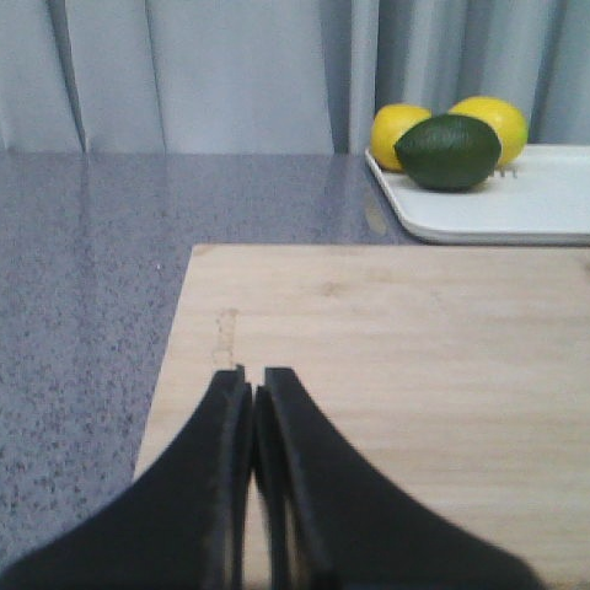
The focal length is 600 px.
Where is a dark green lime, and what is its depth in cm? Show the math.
Location: (446, 153)
Edges: (433, 117), (468, 187)
Apparent size = sqrt((468 - 433)^2 + (187 - 117)^2) = 78 px
True size ≈ 6.7 cm
Distance = focal length * true size / apparent size = 600 * 6.7 / 78 = 51.5 cm
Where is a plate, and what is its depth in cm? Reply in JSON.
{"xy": [556, 197], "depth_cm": 52.6}
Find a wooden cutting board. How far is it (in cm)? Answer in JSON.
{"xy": [479, 371], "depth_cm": 25.3}
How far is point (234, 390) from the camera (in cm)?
11.1
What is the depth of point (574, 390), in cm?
24.2
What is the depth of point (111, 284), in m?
0.368
